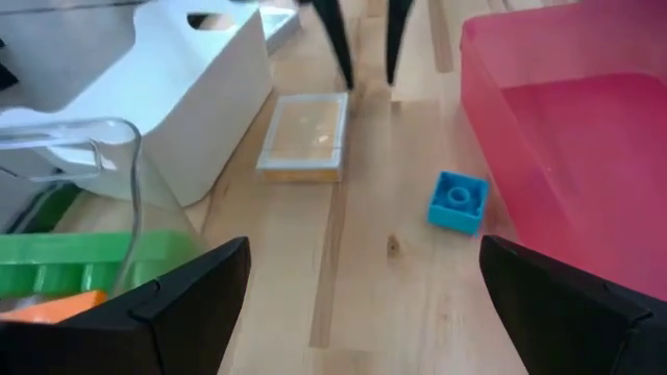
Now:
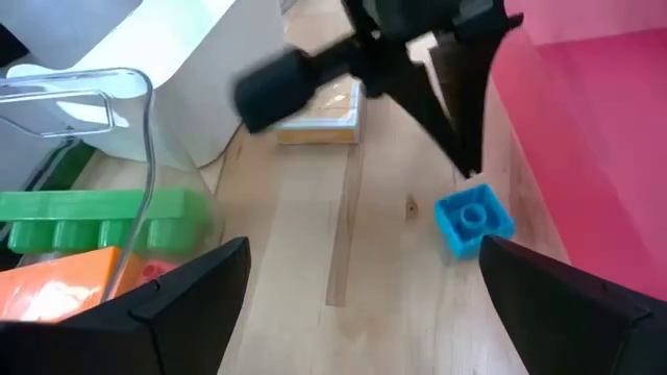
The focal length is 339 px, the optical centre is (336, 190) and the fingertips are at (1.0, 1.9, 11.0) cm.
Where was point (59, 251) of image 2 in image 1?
[40, 296]
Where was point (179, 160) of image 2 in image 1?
[165, 201]
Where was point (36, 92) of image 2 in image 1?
[26, 138]
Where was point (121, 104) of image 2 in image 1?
[109, 149]
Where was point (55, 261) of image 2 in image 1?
[35, 307]
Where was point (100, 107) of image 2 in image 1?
[88, 151]
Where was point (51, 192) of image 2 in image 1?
[34, 235]
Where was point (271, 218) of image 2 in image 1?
[256, 257]
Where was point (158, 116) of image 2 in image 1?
[145, 157]
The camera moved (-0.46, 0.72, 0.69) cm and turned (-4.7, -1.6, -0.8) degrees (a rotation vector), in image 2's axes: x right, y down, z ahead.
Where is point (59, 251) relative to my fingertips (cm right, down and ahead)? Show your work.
Match in image 1: (40, 296)
Lens distortion: small
Without the rotation = (40, 296) rotated by (4.7, 1.6, 0.8) degrees = (61, 260)
Shift in y = 260 - 251 = 9 px, too small to triangulate
Estimated depth ≈ 21.0 cm
Right of the camera ≈ -17.4 cm
Down from the camera ≈ 3.8 cm
From the fingertips = (right, down, depth) - fingertips = (-17.4, 3.8, 21.0) - (1.0, 1.9, 11.0) = (-18.4, 1.9, 10.0) cm
Would closing now pinch that exact spot? no
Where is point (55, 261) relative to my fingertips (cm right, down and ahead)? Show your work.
Match in image 1: (35, 307)
Lens distortion: small
Without the rotation = (35, 307) rotated by (4.7, 1.6, 0.8) degrees = (57, 270)
Shift in y = 270 - 261 = 9 px, too small to triangulate
Estimated depth ≈ 19.4 cm
Right of the camera ≈ -16.3 cm
Down from the camera ≈ 4.1 cm
From the fingertips = (right, down, depth) - fingertips = (-16.3, 4.1, 19.4) - (1.0, 1.9, 11.0) = (-17.3, 2.2, 8.4) cm
Would closing now pinch that exact spot? no
